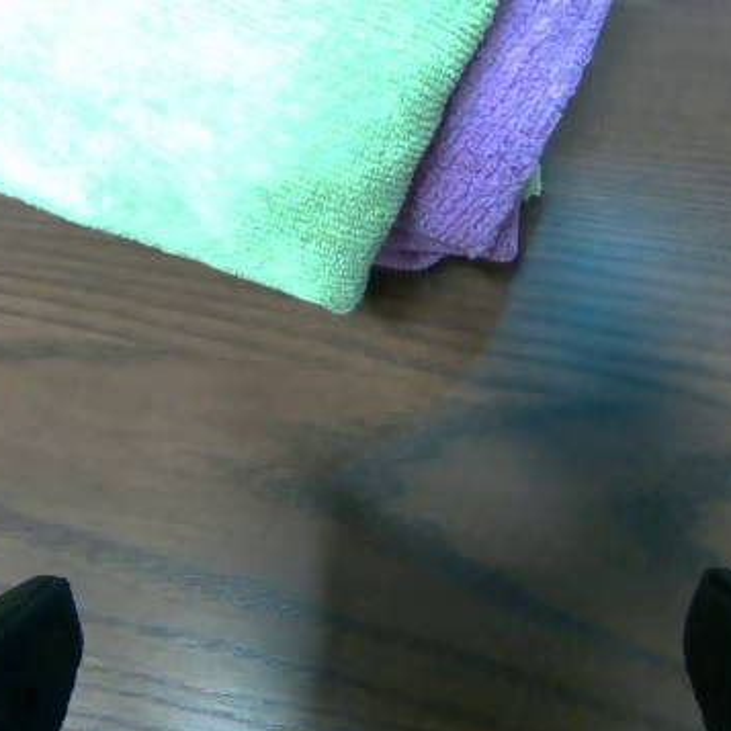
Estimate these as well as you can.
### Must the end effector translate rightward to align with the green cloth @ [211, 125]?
No

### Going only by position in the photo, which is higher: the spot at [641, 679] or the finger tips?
The finger tips

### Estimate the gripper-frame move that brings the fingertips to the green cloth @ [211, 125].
1.4 in to the left, 2.2 in up, 3.5 in forward

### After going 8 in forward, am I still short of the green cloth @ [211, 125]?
No

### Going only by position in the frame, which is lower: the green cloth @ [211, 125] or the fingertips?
The fingertips

